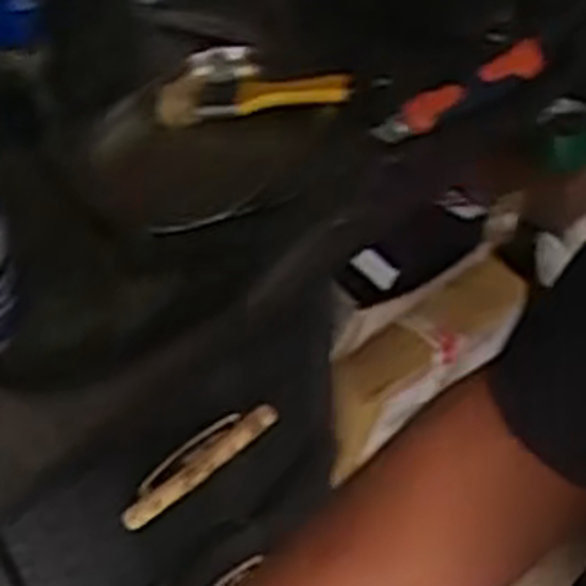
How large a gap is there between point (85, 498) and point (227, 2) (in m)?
0.473

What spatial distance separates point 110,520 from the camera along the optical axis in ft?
2.714

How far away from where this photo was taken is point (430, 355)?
1192 mm

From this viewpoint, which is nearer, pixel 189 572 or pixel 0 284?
pixel 0 284

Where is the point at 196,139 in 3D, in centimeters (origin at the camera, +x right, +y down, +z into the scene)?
(-7.7, -12.1, 92.2)

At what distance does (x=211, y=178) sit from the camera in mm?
927

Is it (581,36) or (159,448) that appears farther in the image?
(581,36)

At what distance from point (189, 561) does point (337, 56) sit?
45.3 centimetres

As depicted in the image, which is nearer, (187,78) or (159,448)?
(159,448)

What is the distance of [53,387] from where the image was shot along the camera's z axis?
75.3 cm

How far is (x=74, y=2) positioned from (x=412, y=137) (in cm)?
31.0

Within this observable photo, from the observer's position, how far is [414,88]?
897mm

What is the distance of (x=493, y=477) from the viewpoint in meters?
0.485

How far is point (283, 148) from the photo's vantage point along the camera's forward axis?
91.9cm

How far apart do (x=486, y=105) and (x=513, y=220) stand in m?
0.447

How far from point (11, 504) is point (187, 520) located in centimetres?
22.9

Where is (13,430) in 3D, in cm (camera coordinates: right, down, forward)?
(-17.9, 8.8, 72.1)

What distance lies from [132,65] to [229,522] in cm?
39.4

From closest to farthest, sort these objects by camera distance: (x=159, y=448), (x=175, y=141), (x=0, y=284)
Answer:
(x=0, y=284)
(x=159, y=448)
(x=175, y=141)

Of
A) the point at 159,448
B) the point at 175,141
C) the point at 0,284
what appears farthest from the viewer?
the point at 175,141

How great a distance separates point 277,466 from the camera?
0.969 metres

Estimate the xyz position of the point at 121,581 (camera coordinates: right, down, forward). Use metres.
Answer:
(-0.136, 0.229, 0.890)

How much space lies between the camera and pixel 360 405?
114.0cm
